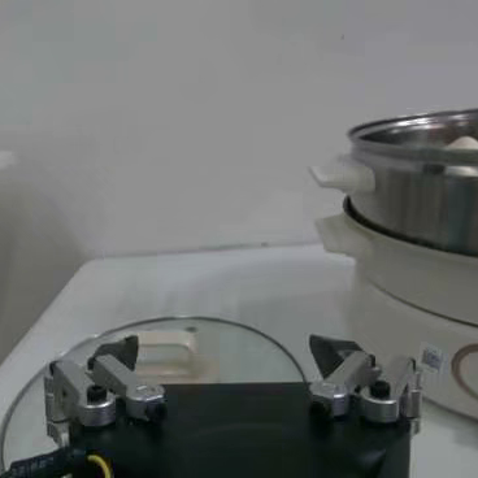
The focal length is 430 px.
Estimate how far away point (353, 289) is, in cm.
43.5
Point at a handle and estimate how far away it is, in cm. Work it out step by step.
Pixel: (344, 174)
Edges: (314, 178), (372, 171)
Span in pixels = √((372 − 314)² + (178 − 171)²) = 58 px
Physical span ≈ 4.8 cm
Depth = focal length × physical span / span in pixels = 430 × 4.8 / 58 = 35.6 cm
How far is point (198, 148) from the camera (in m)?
0.70
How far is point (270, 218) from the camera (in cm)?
73.5
